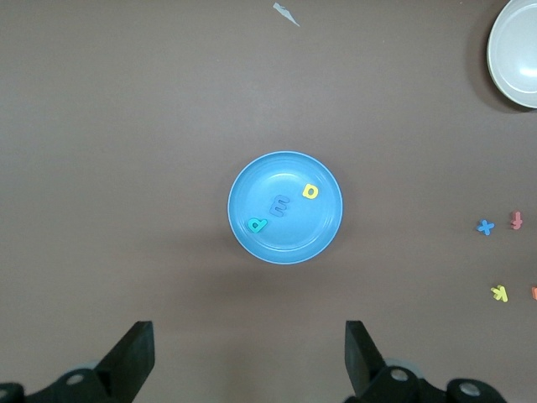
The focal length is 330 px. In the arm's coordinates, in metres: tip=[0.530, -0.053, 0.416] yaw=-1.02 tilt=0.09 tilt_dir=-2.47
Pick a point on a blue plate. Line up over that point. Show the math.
Blue plate: at (286, 201)
Where the gripper would land: (262, 199)
Error right in the image ~ 0.042 m
Error up in the image ~ -0.004 m
Image right, in the arm's axes = (cos(yaw), sin(yaw)) = (cos(-1.02), sin(-1.02)) = (0.523, -0.852)
Image up, in the arm's axes = (-sin(yaw), cos(yaw)) = (0.852, 0.523)
Move = error right * image right + error up * image up = 0.042 * (0.523, -0.852) + (-0.004) * (0.852, 0.523) = (0.019, -0.038) m
New position = tip + move = (0.530, -0.053) + (0.019, -0.038) = (0.549, -0.091) m
Distance to move = sqrt(0.019**2 + (-0.038)**2) = 0.042 m
Lined up already (within 0.02 m)? 0.042 >= 0.02, so no
